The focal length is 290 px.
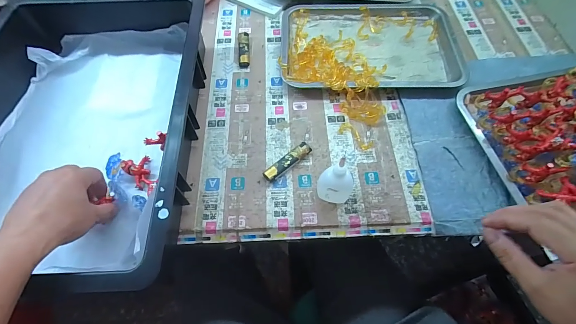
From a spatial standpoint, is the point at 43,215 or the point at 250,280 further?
the point at 250,280

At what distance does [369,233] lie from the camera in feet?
1.280

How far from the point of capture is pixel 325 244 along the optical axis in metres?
0.519

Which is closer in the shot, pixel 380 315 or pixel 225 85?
pixel 380 315

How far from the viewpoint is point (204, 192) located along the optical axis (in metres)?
0.410

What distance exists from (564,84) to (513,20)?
210mm

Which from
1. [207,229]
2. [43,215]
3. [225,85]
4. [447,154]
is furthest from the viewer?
[225,85]

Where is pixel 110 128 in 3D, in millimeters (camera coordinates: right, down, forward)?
(-278, -53, 457)

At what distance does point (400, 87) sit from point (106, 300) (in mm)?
1078

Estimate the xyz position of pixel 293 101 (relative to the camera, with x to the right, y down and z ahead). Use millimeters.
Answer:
(10, -100, 482)

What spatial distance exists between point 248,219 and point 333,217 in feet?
0.376

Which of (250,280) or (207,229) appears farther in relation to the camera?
(250,280)

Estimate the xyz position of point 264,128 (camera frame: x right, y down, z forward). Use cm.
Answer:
(-3.7, -5.3, 45.8)

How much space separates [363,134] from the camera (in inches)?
17.85

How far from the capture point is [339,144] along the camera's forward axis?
0.445 meters

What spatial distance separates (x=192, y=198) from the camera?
40.4cm

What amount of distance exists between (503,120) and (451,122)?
0.066m

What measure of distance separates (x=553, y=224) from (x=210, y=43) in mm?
553

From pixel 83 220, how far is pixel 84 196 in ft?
0.084

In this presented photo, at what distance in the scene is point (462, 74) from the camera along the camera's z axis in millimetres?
483

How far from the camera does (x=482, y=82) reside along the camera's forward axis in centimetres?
48.0

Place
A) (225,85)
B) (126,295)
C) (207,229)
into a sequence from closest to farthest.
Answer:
(207,229), (225,85), (126,295)

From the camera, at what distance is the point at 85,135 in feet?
1.479
